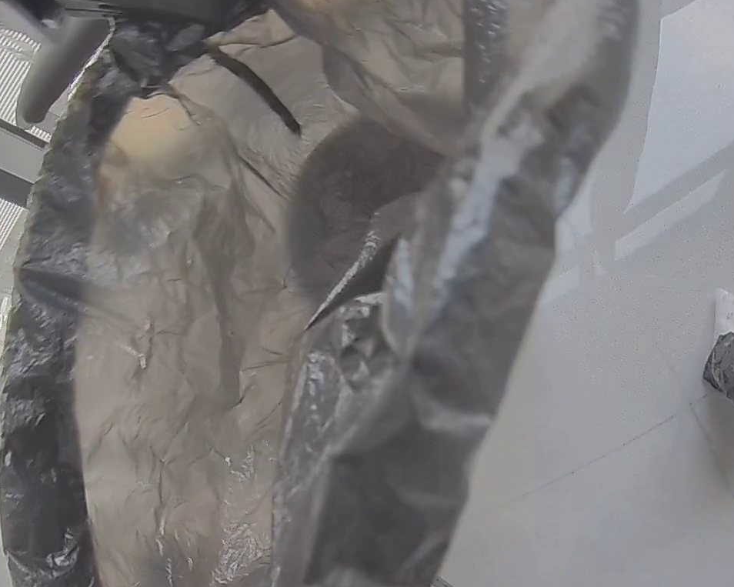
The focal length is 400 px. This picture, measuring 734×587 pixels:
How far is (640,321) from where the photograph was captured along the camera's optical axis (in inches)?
16.93

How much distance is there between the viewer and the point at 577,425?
0.418 m

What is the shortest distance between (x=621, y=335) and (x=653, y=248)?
11.8 centimetres

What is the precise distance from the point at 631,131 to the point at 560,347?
32.7 centimetres

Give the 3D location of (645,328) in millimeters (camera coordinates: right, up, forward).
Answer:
(324, -25, 425)

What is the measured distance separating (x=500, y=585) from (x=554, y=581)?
63mm

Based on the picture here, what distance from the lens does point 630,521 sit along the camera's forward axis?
13.99 inches

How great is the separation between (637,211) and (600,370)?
209 millimetres

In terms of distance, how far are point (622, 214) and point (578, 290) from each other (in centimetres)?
11.9

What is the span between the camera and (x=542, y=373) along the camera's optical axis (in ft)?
1.494

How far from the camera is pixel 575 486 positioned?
1.290ft

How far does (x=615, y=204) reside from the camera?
0.488m

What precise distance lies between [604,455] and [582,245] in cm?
25.1

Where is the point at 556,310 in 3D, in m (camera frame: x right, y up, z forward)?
(0.230, -0.013, 0.475)

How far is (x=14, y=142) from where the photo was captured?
636 millimetres

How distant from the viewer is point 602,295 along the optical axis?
18.05 inches

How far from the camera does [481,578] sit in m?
0.390

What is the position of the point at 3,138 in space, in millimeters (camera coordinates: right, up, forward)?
(-707, 366, 608)
